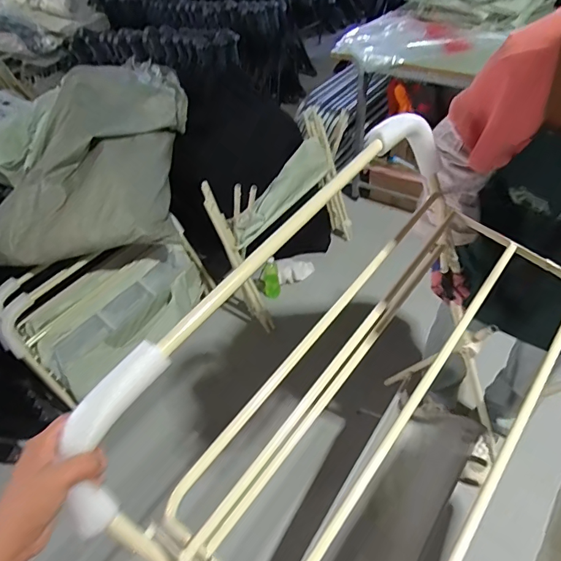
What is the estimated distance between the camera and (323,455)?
1.470 metres

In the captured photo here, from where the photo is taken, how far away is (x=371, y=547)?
3.704 ft

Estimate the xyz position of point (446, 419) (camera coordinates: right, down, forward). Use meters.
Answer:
(0.468, 0.394, 1.254)

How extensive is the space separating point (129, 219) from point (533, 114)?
120.0cm

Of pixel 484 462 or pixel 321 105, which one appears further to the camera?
pixel 321 105

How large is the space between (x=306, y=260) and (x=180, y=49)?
152.8 centimetres

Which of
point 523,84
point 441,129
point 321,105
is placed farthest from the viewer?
point 321,105

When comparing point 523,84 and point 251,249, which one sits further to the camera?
point 251,249

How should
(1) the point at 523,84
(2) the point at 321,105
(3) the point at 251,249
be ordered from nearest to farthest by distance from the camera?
(1) the point at 523,84 < (3) the point at 251,249 < (2) the point at 321,105

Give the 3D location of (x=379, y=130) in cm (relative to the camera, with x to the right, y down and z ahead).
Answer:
(15.0, -22.7, 66.7)

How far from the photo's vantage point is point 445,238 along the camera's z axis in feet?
2.689

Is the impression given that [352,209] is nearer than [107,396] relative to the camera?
No

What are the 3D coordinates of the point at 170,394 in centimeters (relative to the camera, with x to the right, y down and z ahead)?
(-41.3, 42.8, 164.2)

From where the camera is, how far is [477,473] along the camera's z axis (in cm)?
133.8

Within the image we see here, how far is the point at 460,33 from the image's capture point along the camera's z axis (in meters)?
2.064

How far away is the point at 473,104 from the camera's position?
719 millimetres

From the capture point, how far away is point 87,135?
1.533 metres

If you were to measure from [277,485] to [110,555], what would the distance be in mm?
523

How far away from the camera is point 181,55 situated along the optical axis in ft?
8.456

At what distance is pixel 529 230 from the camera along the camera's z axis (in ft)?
2.945

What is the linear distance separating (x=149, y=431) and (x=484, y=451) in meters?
1.110

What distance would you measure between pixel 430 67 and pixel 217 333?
4.739 ft

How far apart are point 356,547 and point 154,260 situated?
3.809ft
